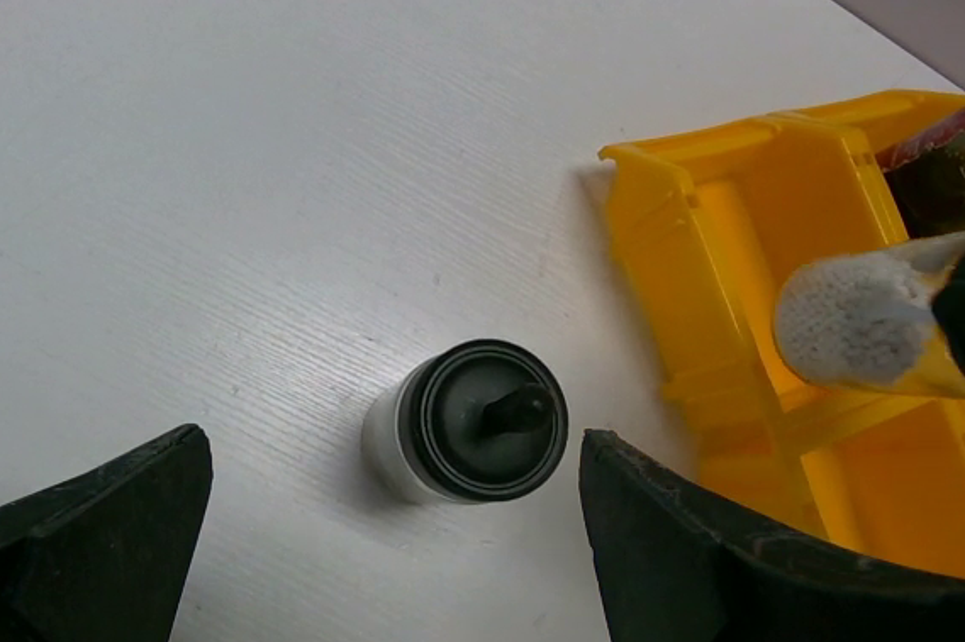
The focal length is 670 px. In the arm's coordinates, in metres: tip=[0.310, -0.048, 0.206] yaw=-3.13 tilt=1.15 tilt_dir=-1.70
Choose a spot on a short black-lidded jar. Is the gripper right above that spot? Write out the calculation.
Short black-lidded jar: pixel (472, 431)
Going straight down, the gripper lands at: (296, 488)
Offset right in the image ≈ 0.050 m
Offset up in the image ≈ 0.015 m
Image right, in the arm's axes = (cos(yaw), sin(yaw)) = (cos(-3.13), sin(-3.13)) = (-1.000, -0.012)
Image up, in the arm's axes = (-sin(yaw), cos(yaw)) = (0.012, -1.000)
Move = offset right × image right + offset up × image up = 0.050 × (-1.000, -0.012) + 0.015 × (0.012, -1.000) = (-0.050, -0.016) m
Goal = tip + move = (0.310, -0.048) + (-0.050, -0.016) = (0.260, -0.064) m
Distance to move = √((-0.050)² + (-0.016)²) = 0.052 m
Lined up (within 0.02 m)? 0.052 ≥ 0.02, so no
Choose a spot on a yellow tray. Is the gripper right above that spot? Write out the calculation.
Yellow tray: pixel (860, 498)
Going straight down, the gripper lands at: (296, 488)
Offset right in the image ≈ 0.338 m
Offset up in the image ≈ -0.002 m
Image right, in the arm's axes = (cos(yaw), sin(yaw)) = (cos(-3.13), sin(-3.13)) = (-1.000, -0.012)
Image up, in the arm's axes = (-sin(yaw), cos(yaw)) = (0.012, -1.000)
Move = offset right × image right + offset up × image up = 0.338 × (-1.000, -0.012) + (-0.002) × (0.012, -1.000) = (-0.338, -0.002) m
Goal = tip + move = (0.310, -0.048) + (-0.338, -0.002) = (-0.028, -0.050) m
Distance to move = √((-0.338)² + (-0.002)²) = 0.338 m
Lined up (within 0.02 m)? 0.338 ≥ 0.02, so no
